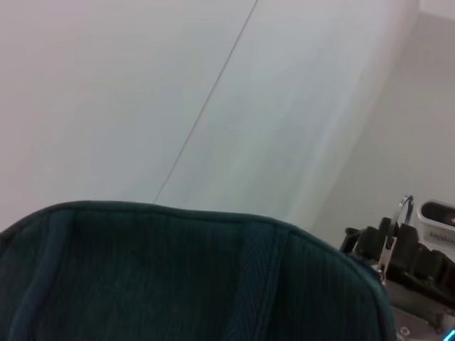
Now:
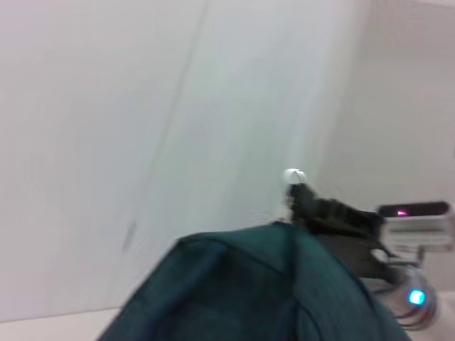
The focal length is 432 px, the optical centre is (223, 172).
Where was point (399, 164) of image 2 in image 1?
[417, 184]
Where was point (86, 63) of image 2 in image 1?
[124, 40]
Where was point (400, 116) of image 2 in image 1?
[425, 135]
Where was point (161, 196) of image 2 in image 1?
[179, 187]
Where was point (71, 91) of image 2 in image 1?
[105, 68]
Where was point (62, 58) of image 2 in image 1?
[102, 31]
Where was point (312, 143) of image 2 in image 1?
[332, 152]
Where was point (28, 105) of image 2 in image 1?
[60, 76]
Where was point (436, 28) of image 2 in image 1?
out of view
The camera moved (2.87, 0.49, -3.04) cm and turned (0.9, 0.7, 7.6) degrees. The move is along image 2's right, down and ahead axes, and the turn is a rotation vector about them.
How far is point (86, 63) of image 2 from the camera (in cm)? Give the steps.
Match in image 1: (124, 40)
Lens distortion: small
Without the rotation = (124, 40) rotated by (-0.9, -0.7, -7.6) degrees = (103, 62)
Shift in x = 103 − 86 = 17 px
Pixels from centre = 103 − 223 = -120 px
Depth = (focal length × move right − pixels from centre × move ahead) ÷ shift = (432 × 2.87 − (-120) × (-3.04)) ÷ 17 = (1239.84 − 364.8) ÷ 17 = 875.04 ÷ 17 = 51.5 cm
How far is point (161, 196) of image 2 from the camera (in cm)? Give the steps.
Match in image 1: (179, 187)
Lens distortion: small
Without the rotation = (179, 187) rotated by (-0.9, -0.7, -7.6) degrees = (176, 200)
Shift in x = 176 − 161 = 15 px
Pixels from centre = 176 − 223 = -47 px
Depth = (focal length × move right − pixels from centre × move ahead) ÷ shift = (432 × 2.87 − (-47) × (-3.04)) ÷ 15 = (1239.84 − 142.88) ÷ 15 = 1096.96 ÷ 15 = 73.1 cm
